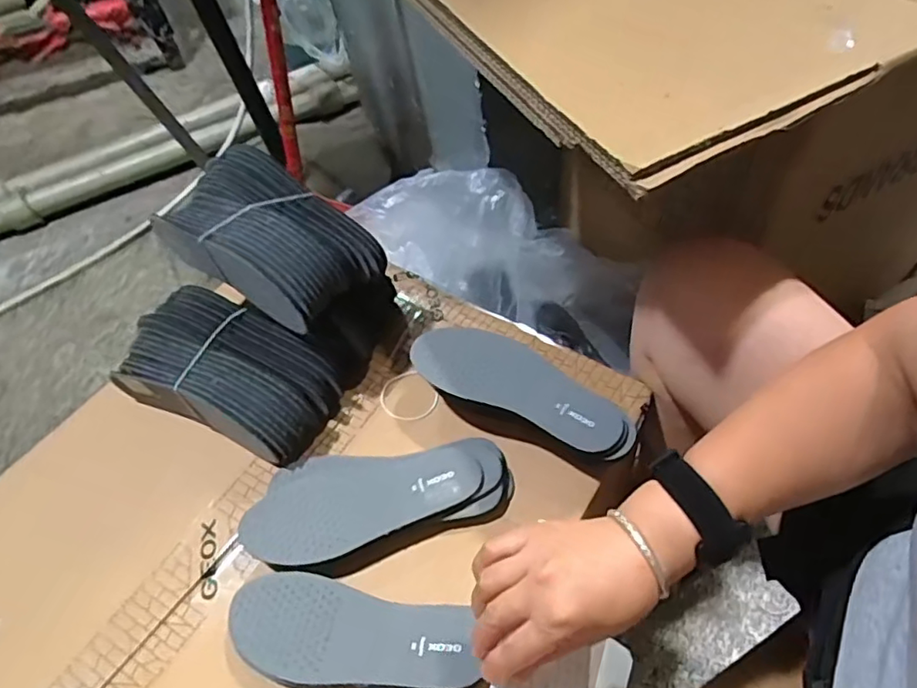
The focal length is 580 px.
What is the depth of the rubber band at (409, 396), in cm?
54.9
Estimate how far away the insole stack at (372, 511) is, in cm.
47.8
